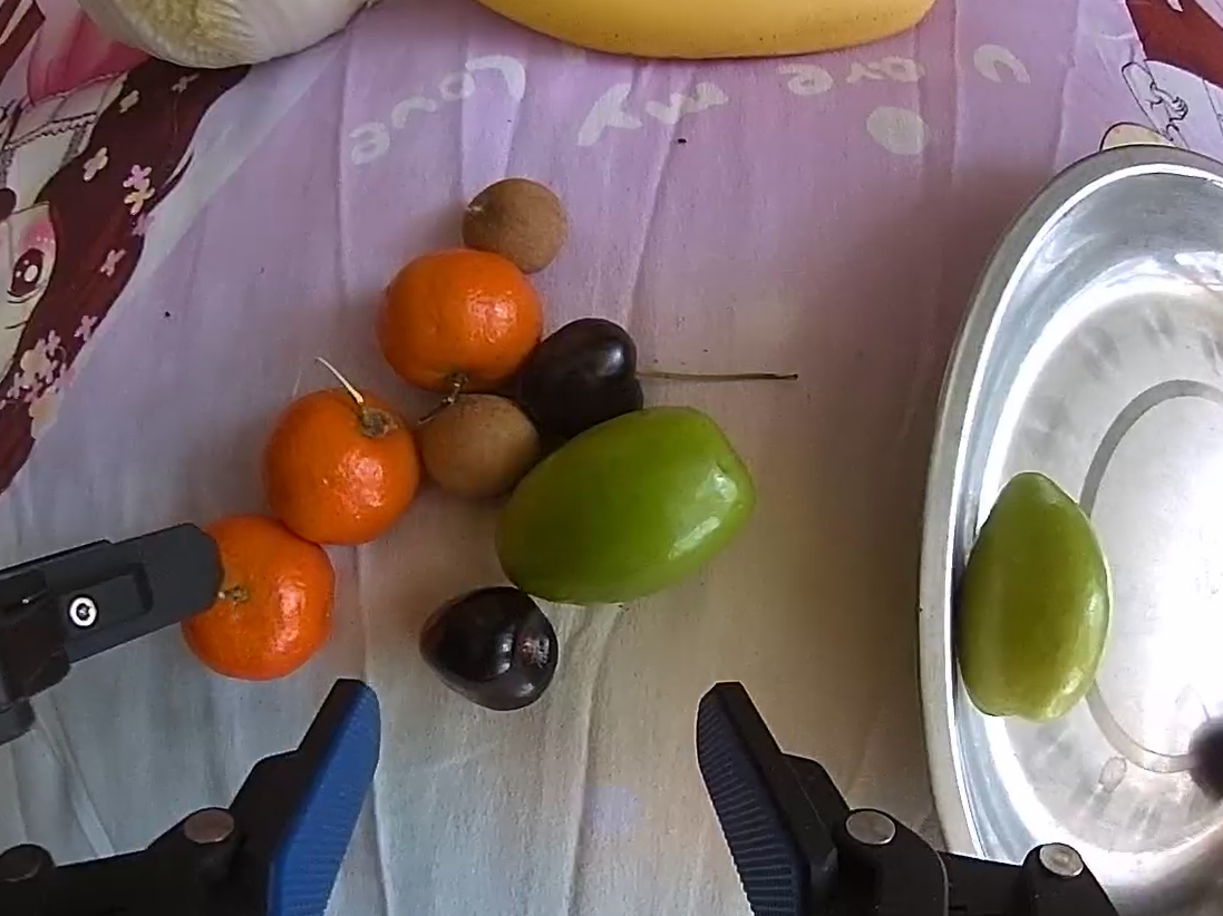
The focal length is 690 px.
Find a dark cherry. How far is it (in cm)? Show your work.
Location: (492, 640)
Opposite edges: (449, 602), (541, 693)
Size in pixels = sqrt((541 - 449)**2 + (693 - 602)**2) = 129 px
Real size ~ 2.8 cm
Distance from the camera = focal length * real size / size in pixels = 690 * 2.8 / 129 = 15.0 cm
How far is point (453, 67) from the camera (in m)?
0.17
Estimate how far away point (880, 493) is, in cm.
14.5
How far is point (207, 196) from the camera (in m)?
0.19
